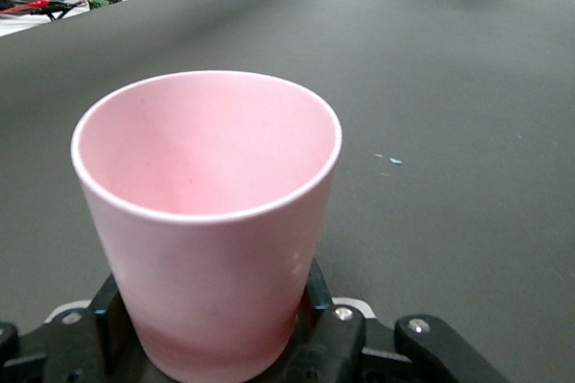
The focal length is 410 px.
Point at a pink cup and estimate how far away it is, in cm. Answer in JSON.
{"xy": [204, 168], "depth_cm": 15.1}
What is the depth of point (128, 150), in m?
0.129
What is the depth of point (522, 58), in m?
0.464
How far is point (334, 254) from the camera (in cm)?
18.1
